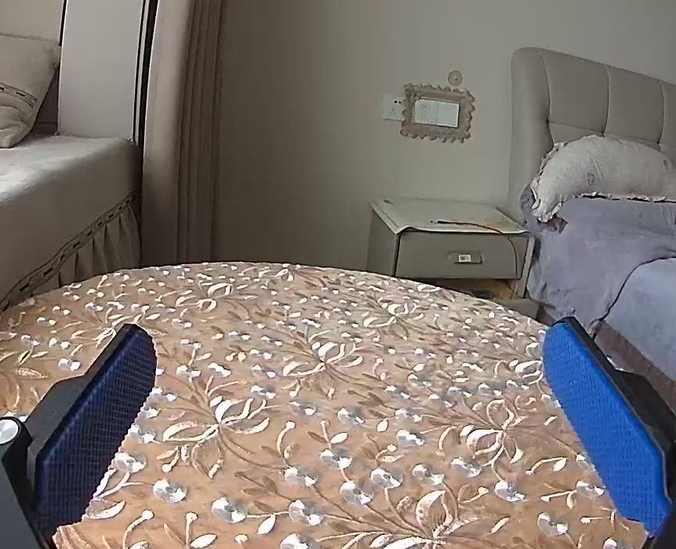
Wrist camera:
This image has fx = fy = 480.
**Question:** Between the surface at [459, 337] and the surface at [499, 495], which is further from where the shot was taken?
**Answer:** The surface at [459, 337].

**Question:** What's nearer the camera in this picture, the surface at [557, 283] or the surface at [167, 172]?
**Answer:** The surface at [167, 172].

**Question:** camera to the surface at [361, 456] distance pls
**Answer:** ~38.2 centimetres.

